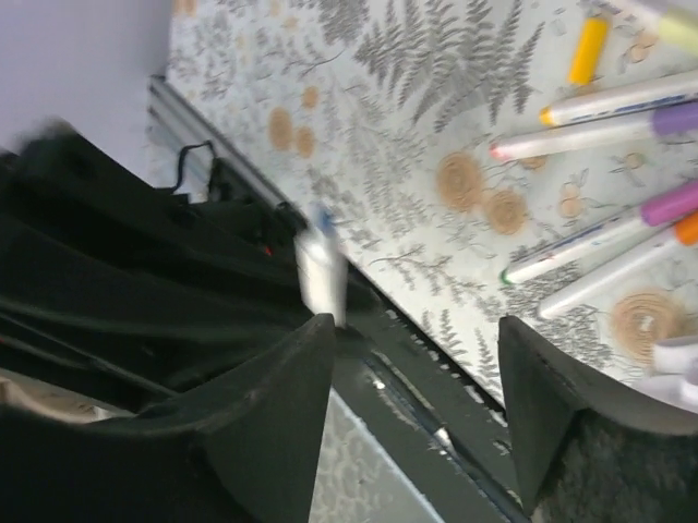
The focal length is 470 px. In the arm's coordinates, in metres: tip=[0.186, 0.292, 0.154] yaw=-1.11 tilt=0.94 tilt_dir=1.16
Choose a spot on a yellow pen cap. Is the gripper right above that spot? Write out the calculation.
Yellow pen cap: at (688, 32)
Spot straight below the gripper: (601, 254)
Gap right in the image ≈ 0.035 m
Gap up in the image ≈ 0.107 m
Image right, in the arm's axes = (cos(yaw), sin(yaw)) = (cos(-1.11), sin(-1.11)) = (0.445, -0.896)
Image up, in the arm's axes = (-sin(yaw), cos(yaw)) = (0.896, 0.445)
Move = gap right × image right + gap up × image up = 0.035 × (0.445, -0.896) + 0.107 × (0.896, 0.445) = (0.111, 0.016) m
New position = tip + move = (0.186, 0.292) + (0.111, 0.016) = (0.297, 0.308) m
Length of the move = √(0.111² + 0.016²) = 0.112 m
Lined up (within 0.02 m)? 0.112 ≥ 0.02, so no
